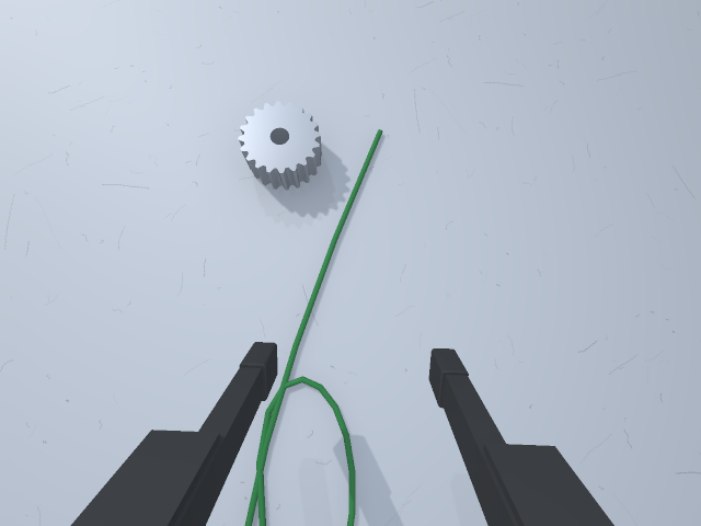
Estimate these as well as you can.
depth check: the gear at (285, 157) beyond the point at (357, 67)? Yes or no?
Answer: No
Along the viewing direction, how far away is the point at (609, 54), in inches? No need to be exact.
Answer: 9 in
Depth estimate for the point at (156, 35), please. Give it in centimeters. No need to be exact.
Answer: 23 cm
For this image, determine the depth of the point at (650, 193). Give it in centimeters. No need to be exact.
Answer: 22 cm
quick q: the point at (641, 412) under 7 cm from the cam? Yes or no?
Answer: No
